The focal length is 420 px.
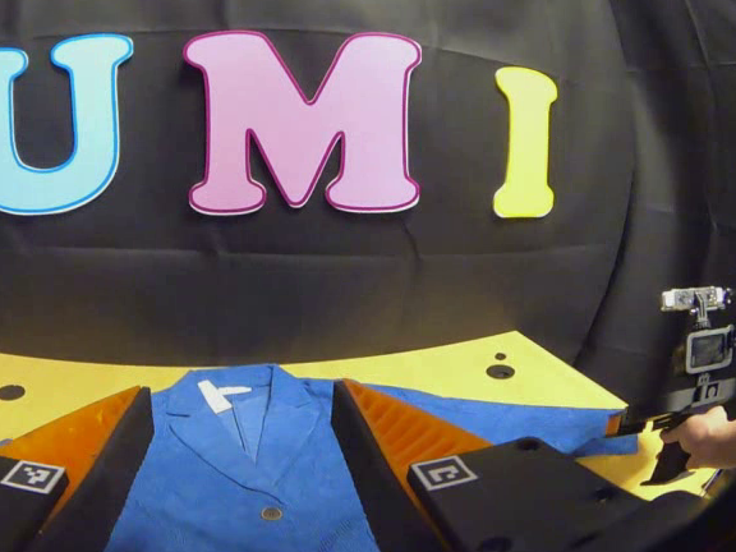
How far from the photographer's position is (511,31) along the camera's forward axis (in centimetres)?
59.0

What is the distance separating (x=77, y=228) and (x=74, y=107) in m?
0.219

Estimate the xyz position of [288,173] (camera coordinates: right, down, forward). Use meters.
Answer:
(-0.114, -0.171, 0.572)

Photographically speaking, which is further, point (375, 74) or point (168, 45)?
point (375, 74)

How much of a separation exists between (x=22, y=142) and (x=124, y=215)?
0.222 meters

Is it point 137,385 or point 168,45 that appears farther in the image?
point 137,385

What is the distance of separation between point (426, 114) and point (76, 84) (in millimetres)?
550

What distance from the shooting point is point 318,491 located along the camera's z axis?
442mm

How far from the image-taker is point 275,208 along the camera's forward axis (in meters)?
0.597

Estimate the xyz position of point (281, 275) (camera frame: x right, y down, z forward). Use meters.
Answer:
(-0.138, -0.001, 0.649)

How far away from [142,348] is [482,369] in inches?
24.48

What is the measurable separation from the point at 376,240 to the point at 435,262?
0.125m

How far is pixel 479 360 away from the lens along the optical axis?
77.7 cm

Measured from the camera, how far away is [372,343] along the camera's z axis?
0.753 metres

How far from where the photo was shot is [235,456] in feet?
1.612

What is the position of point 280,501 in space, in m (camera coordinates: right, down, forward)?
(-0.076, 0.311, 0.417)

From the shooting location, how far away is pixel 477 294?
0.784 m

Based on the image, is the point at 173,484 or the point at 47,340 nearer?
the point at 173,484

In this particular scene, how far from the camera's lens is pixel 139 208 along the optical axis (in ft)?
1.746

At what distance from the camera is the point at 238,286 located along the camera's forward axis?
2.083ft

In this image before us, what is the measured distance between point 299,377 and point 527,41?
0.809 meters
